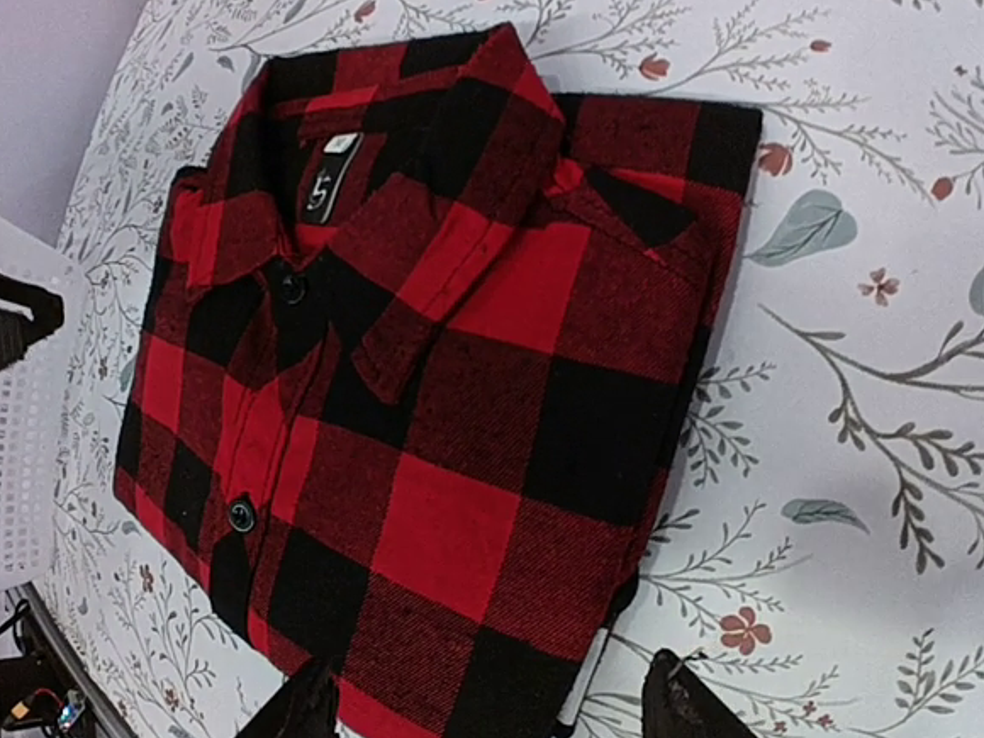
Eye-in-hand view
- How far is it from the fingertips to the shirt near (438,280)? Reply in plain English.
- The shirt is located 11.0cm from the end effector's fingertips.
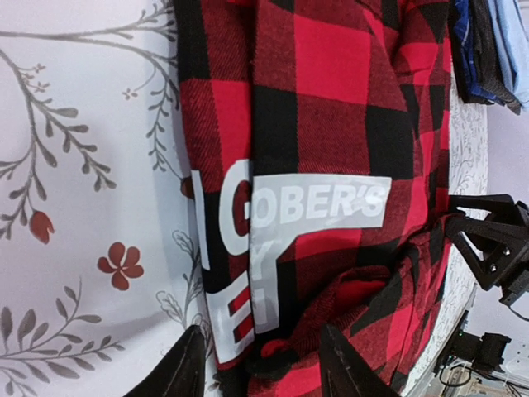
- How far is it from the fingertips to the cloth near (344,126)? Reply in plain English.
- The cloth near (344,126) is located 9.5cm from the end effector's fingertips.
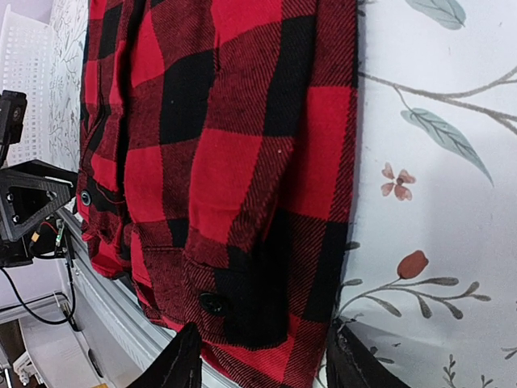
- How far is it from the fingertips to the shirt near (220,103)? Reply in plain English.
- The shirt near (220,103) is located 8.4cm from the end effector's fingertips.
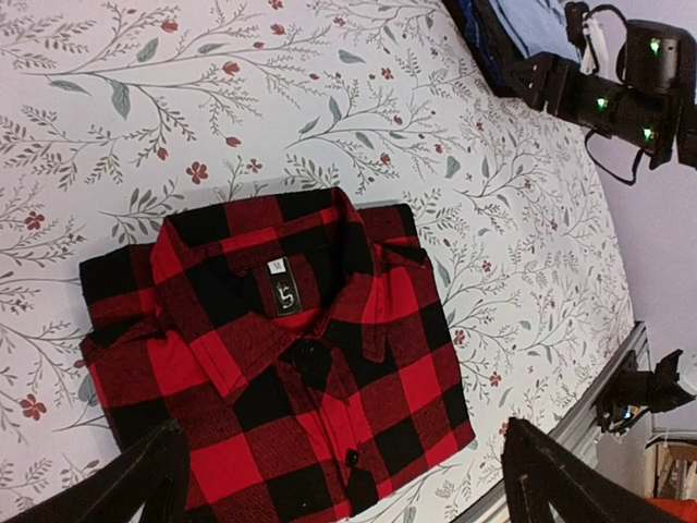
- How far is it from the fingertips to the shirt near (277,324)? Reply in plain English.
- The shirt near (277,324) is located 14.6cm from the end effector's fingertips.
